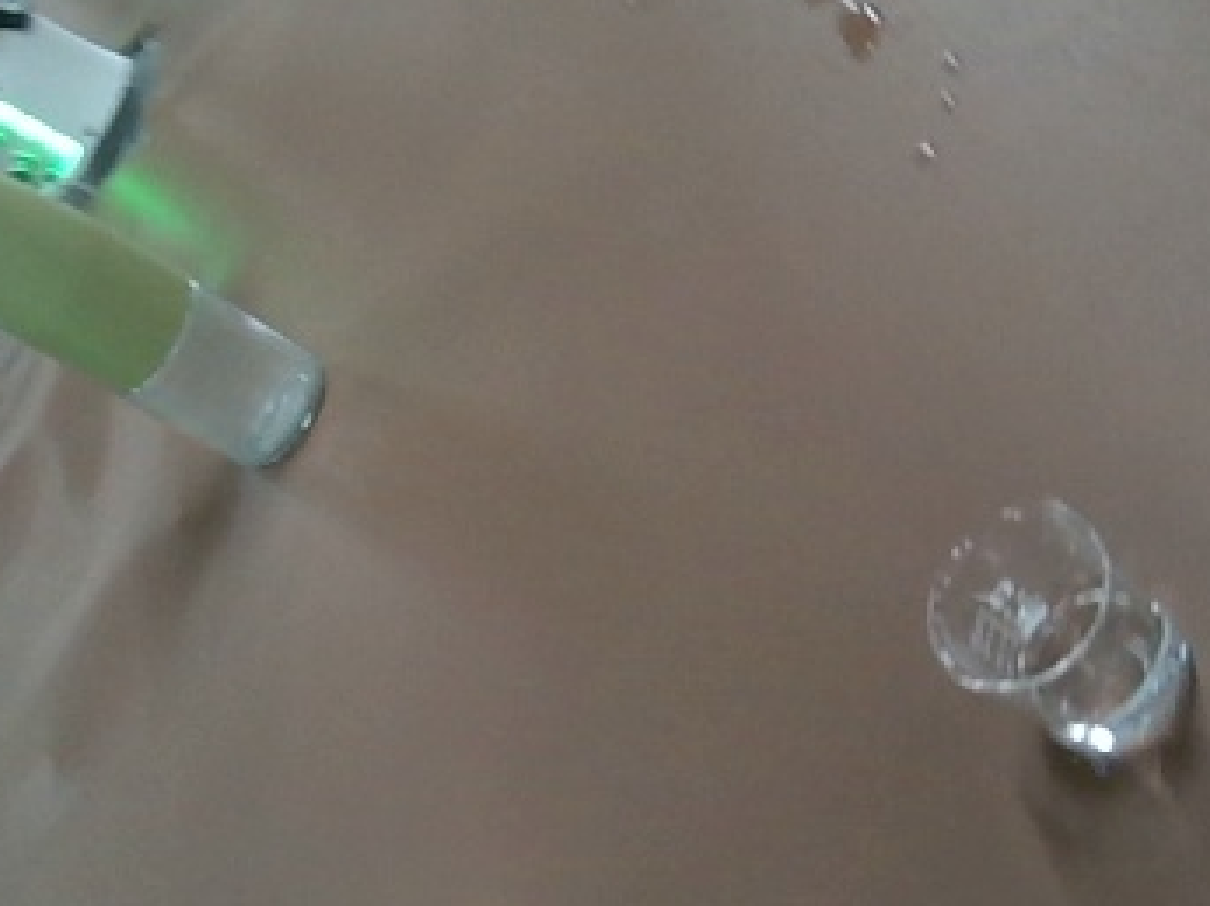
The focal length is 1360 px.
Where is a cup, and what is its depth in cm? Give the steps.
Position in the image: (1036, 620)
Edges: (999, 694), (1132, 581)
Apparent span = sqrt((1132 - 999)**2 + (694 - 581)**2) = 175 px
Actual span ~ 4.8 cm
Distance = focal length * actual span / apparent span = 1360 * 4.8 / 175 = 37.3 cm
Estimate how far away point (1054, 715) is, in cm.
36.3
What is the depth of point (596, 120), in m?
0.655
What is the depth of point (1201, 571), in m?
0.362
